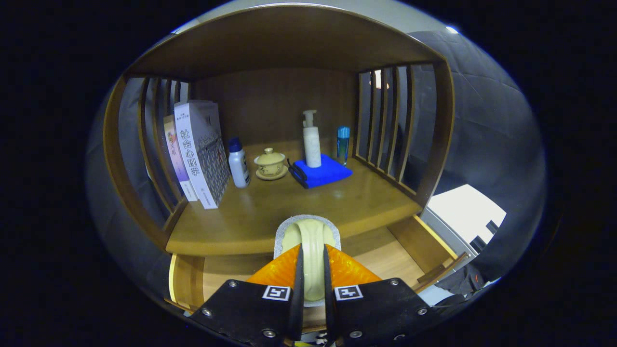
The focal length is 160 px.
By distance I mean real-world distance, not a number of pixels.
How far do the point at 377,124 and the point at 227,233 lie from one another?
1.571 ft

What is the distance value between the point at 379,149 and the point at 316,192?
0.230 meters

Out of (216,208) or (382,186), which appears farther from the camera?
(382,186)

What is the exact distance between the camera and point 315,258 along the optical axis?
4.61 inches

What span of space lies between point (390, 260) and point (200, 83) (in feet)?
2.443

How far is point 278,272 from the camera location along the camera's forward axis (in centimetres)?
8.8

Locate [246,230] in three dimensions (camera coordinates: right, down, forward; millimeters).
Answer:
(-115, 101, 246)

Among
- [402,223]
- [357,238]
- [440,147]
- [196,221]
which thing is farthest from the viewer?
[357,238]

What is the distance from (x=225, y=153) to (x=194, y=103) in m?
0.233

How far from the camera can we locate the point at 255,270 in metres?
0.273

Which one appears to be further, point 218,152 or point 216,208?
point 218,152

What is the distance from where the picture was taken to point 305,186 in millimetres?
369

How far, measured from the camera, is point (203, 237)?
8.47 inches

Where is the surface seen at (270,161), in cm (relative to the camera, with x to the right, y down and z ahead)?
(-10.3, -5.1, 36.9)

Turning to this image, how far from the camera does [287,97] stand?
0.403 m

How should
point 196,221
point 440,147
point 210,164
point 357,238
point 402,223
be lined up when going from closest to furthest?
point 440,147, point 196,221, point 210,164, point 402,223, point 357,238

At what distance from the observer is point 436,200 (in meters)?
0.499

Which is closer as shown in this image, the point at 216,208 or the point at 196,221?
the point at 196,221

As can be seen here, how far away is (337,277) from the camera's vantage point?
8.1 cm

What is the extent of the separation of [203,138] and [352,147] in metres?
0.471

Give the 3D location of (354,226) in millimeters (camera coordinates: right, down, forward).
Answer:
(72, 92, 256)

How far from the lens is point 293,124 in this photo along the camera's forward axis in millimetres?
454

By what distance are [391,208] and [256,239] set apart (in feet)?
0.866
